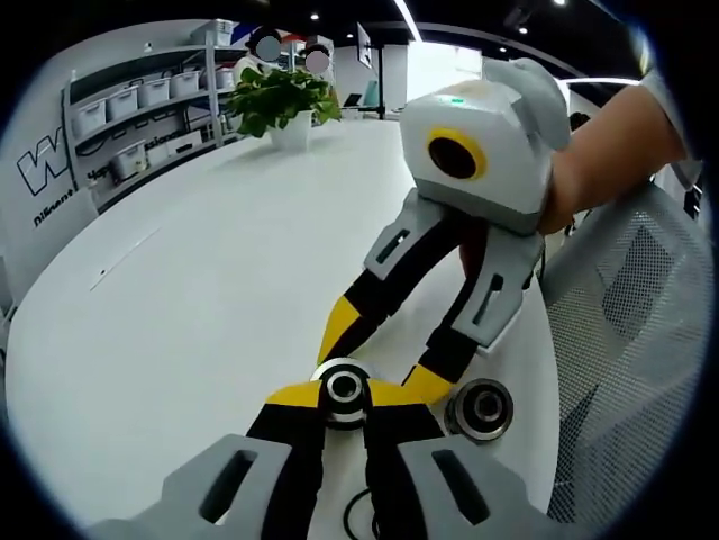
camera-to-wheel at <344, 386> distance: 0.125 m
the spot at pixel <446, 419> camera depth: 0.117 m
distant one of the spot at pixel <425, 187>, the spot at pixel <411, 404>: the spot at pixel <425, 187>
the spot at pixel <461, 420> compared to the spot at pixel <219, 248>, nearer: the spot at pixel <461, 420>
the spot at pixel <487, 380> depth (from camera): 0.120 m
depth at the spot at pixel <252, 260>: 0.238 m
3D distance between the wheel at <344, 386> and the spot at pixel <446, 419>: 0.067 m
